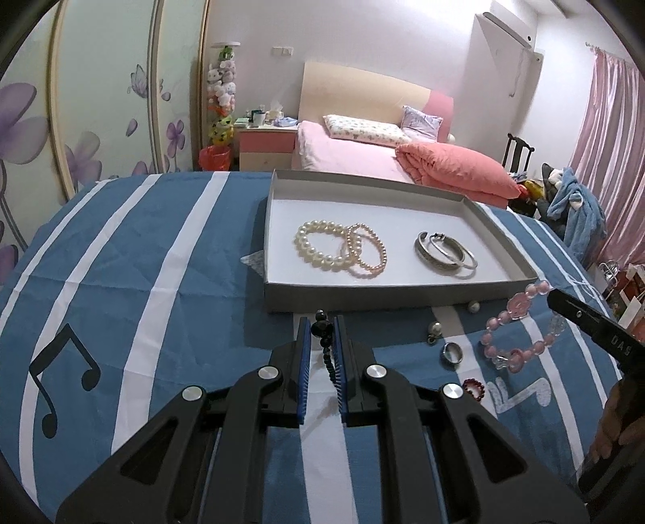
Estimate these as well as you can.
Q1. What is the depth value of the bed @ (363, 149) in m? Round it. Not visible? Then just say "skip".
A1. 1.53 m

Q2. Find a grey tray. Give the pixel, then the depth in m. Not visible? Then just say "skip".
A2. (363, 296), 0.19 m

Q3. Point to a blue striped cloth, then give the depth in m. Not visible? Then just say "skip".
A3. (161, 282), 0.19 m

